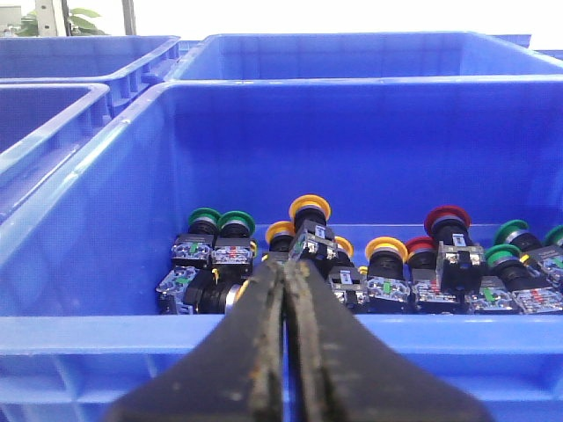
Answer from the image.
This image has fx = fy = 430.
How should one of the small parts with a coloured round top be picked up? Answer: Gently, gripping its sides
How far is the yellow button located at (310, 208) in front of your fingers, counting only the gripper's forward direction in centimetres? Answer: Approximately 27.1 cm.
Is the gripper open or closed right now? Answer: The gripper looks closed, with its fingers together.
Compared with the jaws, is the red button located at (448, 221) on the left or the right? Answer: Right.
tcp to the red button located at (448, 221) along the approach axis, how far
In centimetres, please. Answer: Approximately 24.6 cm.
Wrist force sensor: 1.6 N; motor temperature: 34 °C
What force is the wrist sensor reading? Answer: 1.6 N
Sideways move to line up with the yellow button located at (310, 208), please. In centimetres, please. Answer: Right 3.0 cm.
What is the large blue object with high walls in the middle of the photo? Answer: It is a plastic bin holding small parts.
